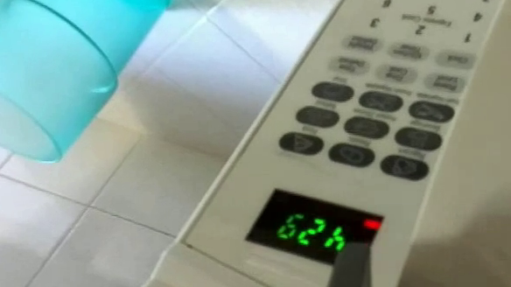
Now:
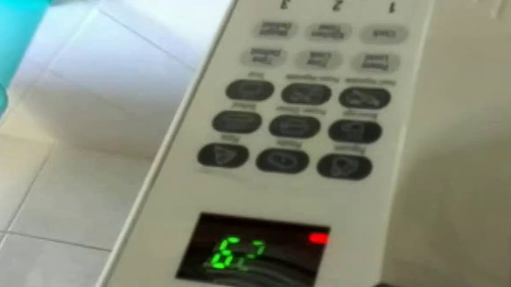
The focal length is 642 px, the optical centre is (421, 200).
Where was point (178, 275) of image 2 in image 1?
[248, 238]
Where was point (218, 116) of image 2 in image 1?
[302, 110]
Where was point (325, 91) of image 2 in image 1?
[398, 101]
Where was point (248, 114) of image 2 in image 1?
[328, 111]
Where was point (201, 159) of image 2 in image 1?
[282, 144]
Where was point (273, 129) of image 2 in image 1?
[347, 127]
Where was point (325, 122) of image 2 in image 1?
[394, 127]
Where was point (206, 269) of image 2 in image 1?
[272, 237]
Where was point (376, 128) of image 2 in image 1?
[437, 138]
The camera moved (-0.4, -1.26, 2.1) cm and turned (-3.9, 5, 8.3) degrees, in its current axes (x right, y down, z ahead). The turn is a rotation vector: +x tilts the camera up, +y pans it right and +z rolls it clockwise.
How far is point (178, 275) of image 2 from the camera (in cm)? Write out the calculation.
Same point in image 1: (248, 238)
Lens distortion: small
Without the rotation = (248, 238) rotated by (3.9, -5, -8.3) degrees = (191, 224)
Parallax in y = 224 - 275 = -51 px
Pixels from centre = 224 - 200 = 24 px
Depth = (focal length · move down - pixels from centre · move ahead) / parallax = (642 · (-1.26) - 24 · 2.1) / (-51) = (-808.92 - 50.4) / (-51) = -859.32 / (-51) = 16.8 cm
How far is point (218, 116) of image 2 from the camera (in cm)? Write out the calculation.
Same point in image 1: (302, 110)
Lens distortion: small
Without the rotation = (302, 110) rotated by (3.9, -5, -8.3) degrees = (226, 86)
Parallax in y = 86 - 116 = -30 px
Pixels from centre = 86 - 200 = -114 px
Depth = (focal length · move down - pixels from centre · move ahead) / parallax = (642 · (-1.26) - (-114) · 2.1) / (-30) = (-808.92 - (-239.4)) / (-30) = -569.52 / (-30) = 19.0 cm
